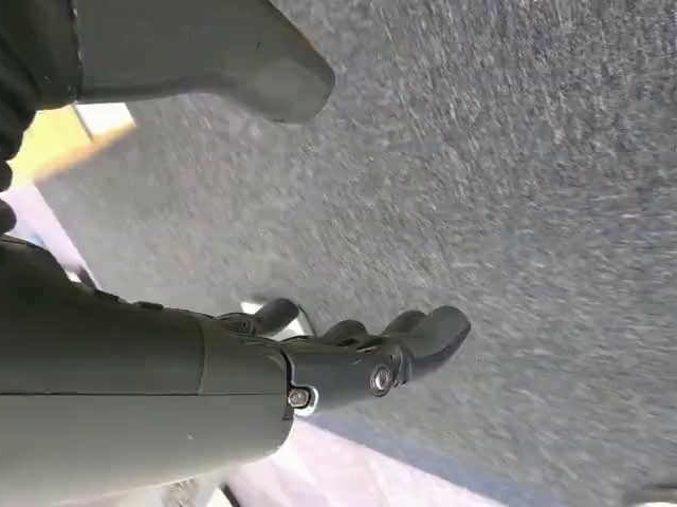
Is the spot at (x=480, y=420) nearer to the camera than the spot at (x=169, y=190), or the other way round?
The spot at (x=480, y=420).
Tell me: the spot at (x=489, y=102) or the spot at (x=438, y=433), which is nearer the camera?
The spot at (x=489, y=102).
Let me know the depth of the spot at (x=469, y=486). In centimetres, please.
125.2 cm.
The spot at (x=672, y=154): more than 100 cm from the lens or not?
Nope.
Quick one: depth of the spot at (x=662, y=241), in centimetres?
61.0 cm.
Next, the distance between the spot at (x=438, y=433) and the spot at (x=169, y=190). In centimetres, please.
108.7 cm.
